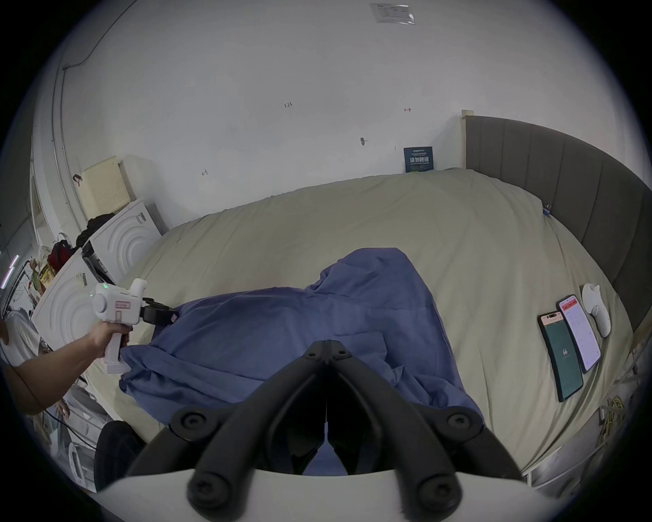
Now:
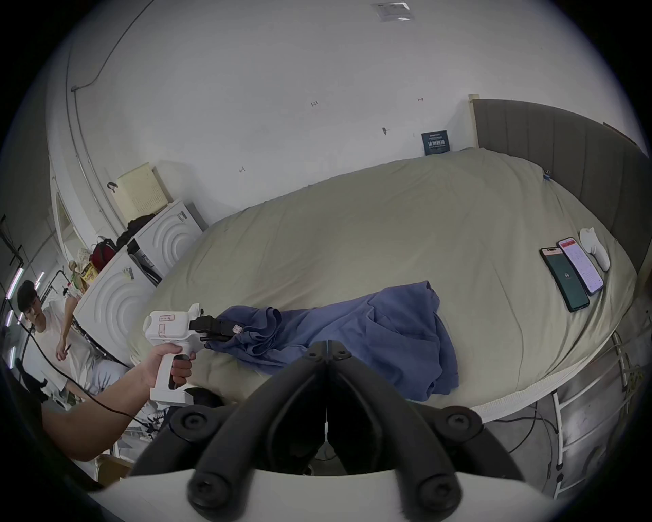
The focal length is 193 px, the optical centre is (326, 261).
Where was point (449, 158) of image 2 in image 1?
[432, 178]
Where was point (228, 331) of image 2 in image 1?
moved
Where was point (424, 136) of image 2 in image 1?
[406, 150]
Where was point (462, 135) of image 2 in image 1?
[448, 153]
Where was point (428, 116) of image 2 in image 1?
[414, 129]
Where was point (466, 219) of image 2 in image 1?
[449, 267]
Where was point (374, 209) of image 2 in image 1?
[333, 239]
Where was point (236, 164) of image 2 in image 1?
[199, 166]
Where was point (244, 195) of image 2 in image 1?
[205, 200]
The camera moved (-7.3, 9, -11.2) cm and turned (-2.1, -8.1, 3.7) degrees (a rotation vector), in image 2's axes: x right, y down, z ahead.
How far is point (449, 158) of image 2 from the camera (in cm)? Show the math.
Same point in image 1: (432, 178)
Lens distortion: too large to triangulate
Estimated depth ≈ 76.0 cm
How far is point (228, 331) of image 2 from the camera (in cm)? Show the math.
Same point in image 1: it moved, so can't triangulate
Estimated depth ≈ 33.6 cm
